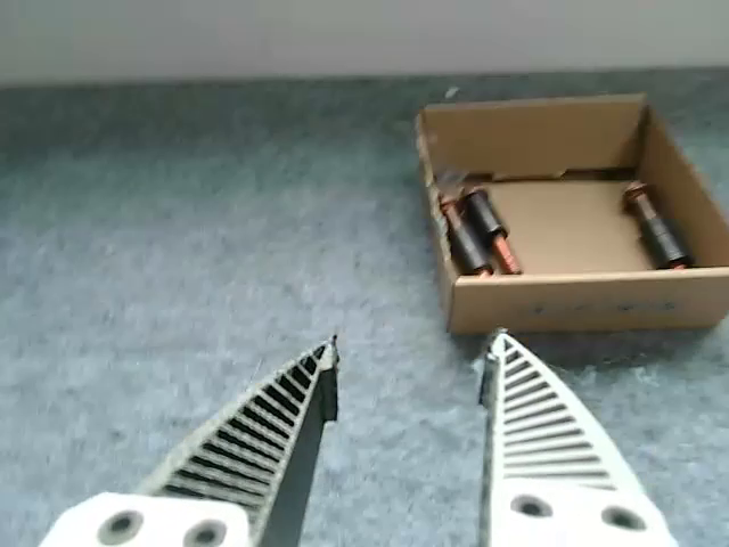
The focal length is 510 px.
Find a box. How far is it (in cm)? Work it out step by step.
Location: (592, 309)
Edge pixels: (433, 222), (719, 208)
Apparent size = √((719 - 433)² + (222 - 208)²) = 286 px
Actual size ≈ 15.8 cm
Distance from the camera = focal length × actual size / apparent size = 510 × 15.8 / 286 = 28.2 cm
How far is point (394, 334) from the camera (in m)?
0.29
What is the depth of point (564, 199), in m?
0.35
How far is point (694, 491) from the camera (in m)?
0.23
